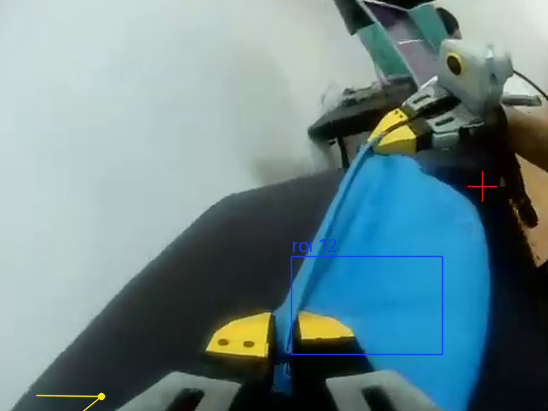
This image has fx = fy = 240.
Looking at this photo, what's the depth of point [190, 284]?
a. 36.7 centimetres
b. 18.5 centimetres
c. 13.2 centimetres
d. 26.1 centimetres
a. 36.7 centimetres
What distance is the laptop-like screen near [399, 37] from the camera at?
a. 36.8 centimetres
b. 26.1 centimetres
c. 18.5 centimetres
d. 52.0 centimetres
a. 36.8 centimetres
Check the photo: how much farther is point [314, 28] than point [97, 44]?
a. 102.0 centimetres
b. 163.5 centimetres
a. 102.0 centimetres
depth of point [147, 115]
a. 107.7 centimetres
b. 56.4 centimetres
b. 56.4 centimetres
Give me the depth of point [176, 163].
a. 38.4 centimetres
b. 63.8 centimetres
b. 63.8 centimetres
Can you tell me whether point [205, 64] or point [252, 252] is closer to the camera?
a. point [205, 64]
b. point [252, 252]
b. point [252, 252]
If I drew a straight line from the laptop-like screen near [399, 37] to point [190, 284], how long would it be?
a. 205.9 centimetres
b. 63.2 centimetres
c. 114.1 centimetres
b. 63.2 centimetres
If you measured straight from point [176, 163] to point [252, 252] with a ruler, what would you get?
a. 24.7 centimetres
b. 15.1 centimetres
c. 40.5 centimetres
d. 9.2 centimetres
c. 40.5 centimetres
